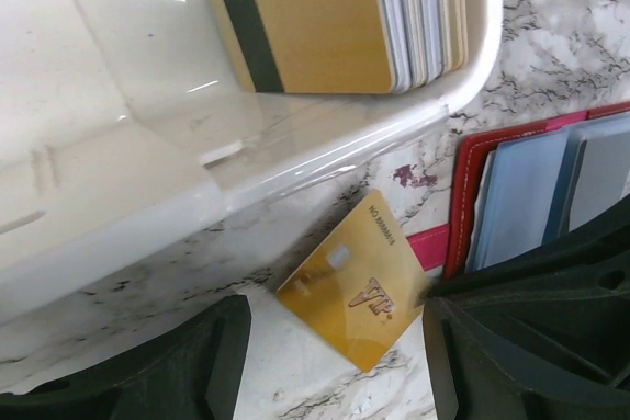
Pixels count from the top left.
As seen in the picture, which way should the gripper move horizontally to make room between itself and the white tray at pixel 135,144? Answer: right
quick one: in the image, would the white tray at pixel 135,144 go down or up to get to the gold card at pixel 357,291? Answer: down
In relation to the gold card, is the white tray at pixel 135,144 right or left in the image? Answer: left
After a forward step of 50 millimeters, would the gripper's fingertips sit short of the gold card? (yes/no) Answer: no
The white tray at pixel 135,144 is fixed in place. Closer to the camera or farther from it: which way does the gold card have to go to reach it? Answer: closer
